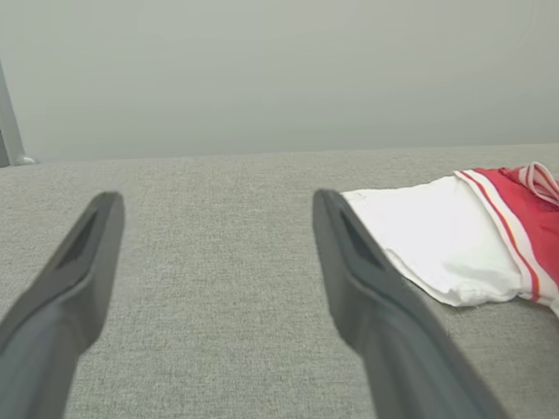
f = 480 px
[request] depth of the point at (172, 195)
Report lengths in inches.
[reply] It's about 15.2 inches away.
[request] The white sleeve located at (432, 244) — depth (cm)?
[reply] About 33.3 centimeters from the camera.
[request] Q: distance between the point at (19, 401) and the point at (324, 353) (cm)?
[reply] The distance is about 21.8 centimeters.
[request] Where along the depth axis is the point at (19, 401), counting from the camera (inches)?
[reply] I'd say 2.3 inches.
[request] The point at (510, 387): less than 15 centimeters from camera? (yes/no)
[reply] No
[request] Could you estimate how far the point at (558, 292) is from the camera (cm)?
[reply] Depth: 29.5 centimeters.
